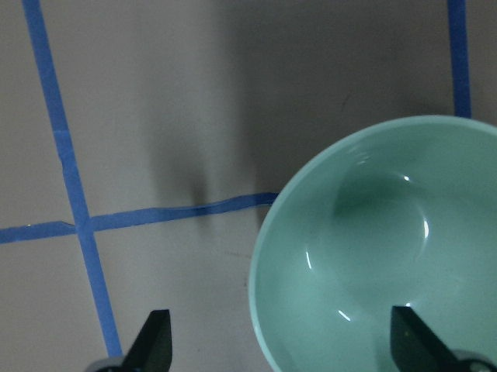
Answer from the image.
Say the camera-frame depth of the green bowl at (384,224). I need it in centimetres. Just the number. 21.7
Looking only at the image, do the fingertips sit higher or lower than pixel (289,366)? higher
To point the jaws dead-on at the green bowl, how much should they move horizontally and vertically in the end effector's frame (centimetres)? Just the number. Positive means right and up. [+6.7, +2.9]
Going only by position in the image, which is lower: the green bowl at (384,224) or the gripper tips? the gripper tips
